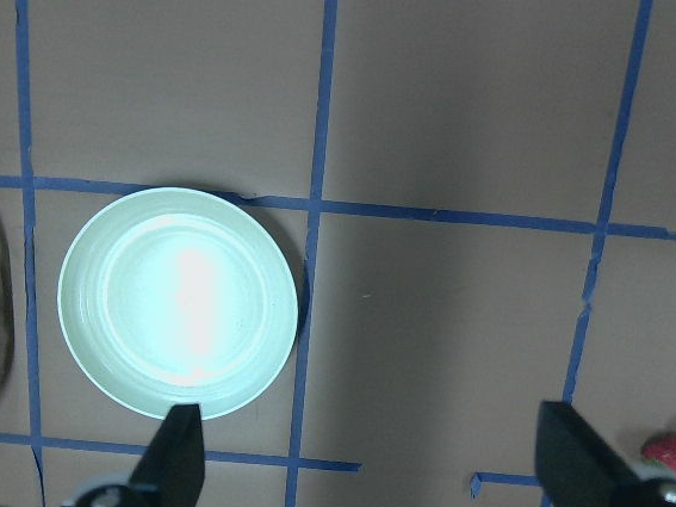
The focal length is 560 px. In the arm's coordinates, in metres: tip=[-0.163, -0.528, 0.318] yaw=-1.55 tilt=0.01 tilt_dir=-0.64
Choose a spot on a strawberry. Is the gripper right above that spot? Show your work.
Strawberry: at (661, 450)
Going straight down, the gripper lands at: (347, 256)
Error right in the picture ≈ 0.274 m
Error up in the picture ≈ -0.176 m
Picture right, in the arm's axes = (cos(yaw), sin(yaw)) = (cos(-1.55), sin(-1.55)) = (0.021, -1.000)
Picture up, in the arm's axes = (-sin(yaw), cos(yaw)) = (1.000, 0.021)
Move = error right × picture right + error up × picture up = 0.274 × (0.021, -1.000) + (-0.176) × (1.000, 0.021) = (-0.170, -0.278) m
New position = tip + move = (-0.163, -0.528) + (-0.170, -0.278) = (-0.333, -0.806) m
Length of the move = √((-0.170)² + (-0.278)²) = 0.326 m
Lined up (within 0.02 m)? 0.326 ≥ 0.02, so no
